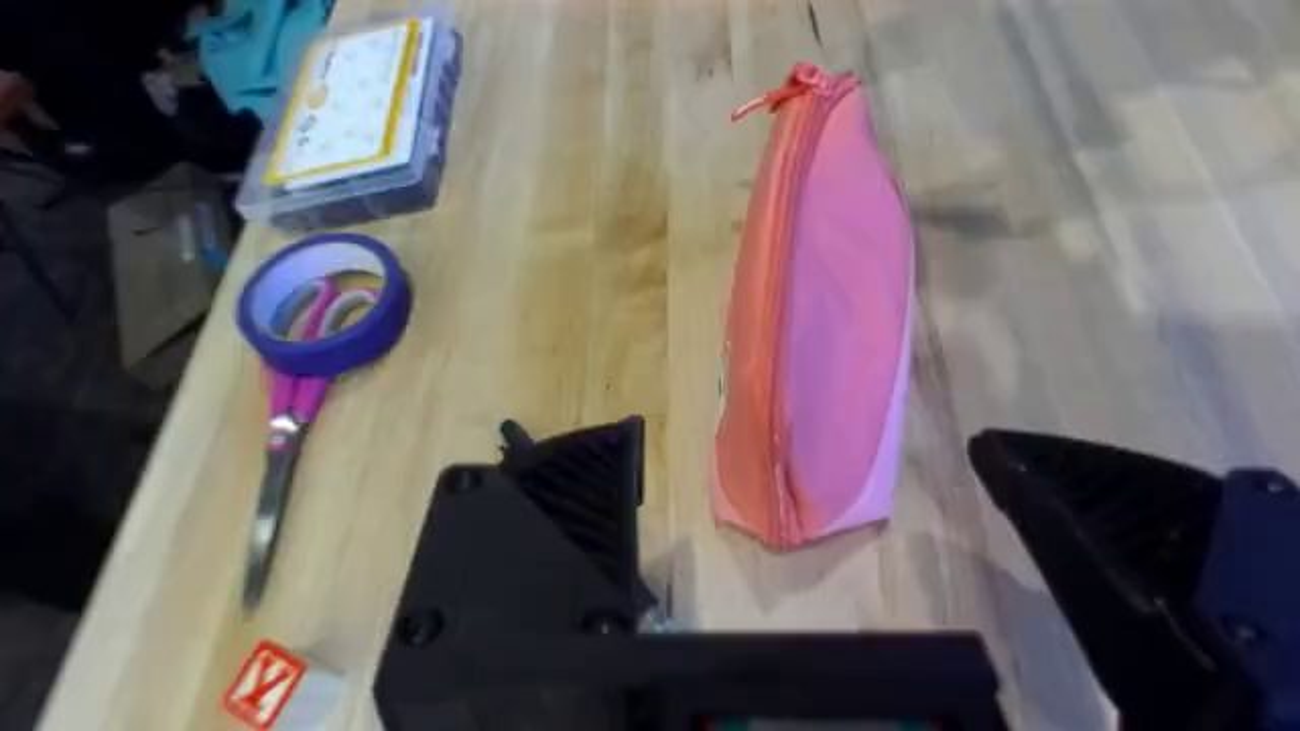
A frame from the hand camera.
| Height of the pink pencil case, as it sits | 0.097 m |
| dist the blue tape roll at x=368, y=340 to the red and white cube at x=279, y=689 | 0.190 m |
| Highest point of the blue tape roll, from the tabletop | 0.037 m |
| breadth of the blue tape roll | 0.093 m |
